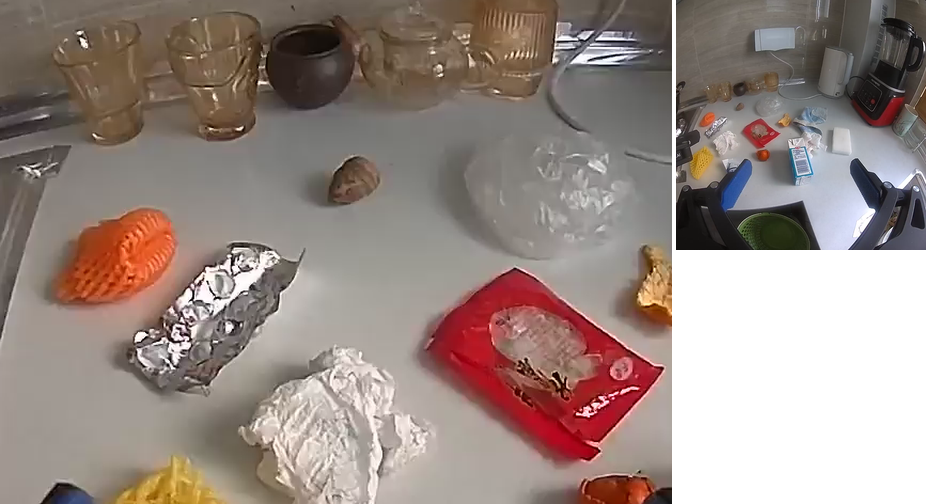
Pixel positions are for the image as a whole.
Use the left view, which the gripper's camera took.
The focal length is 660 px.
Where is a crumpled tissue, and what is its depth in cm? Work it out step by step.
Location: (332, 441)
Endpoints: (278, 490), (395, 390)
Apparent size = sqrt((395 - 278)**2 + (490 - 390)**2) = 154 px
True size ~ 7.7 cm
Distance from the camera = focal length * true size / apparent size = 660 * 7.7 / 154 = 33.0 cm
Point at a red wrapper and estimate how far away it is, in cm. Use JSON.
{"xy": [540, 365], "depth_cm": 35.7}
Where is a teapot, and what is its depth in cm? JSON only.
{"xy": [415, 61], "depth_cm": 50.6}
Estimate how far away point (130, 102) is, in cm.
50.5
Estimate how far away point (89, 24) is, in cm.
49.8
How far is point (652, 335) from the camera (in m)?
0.379
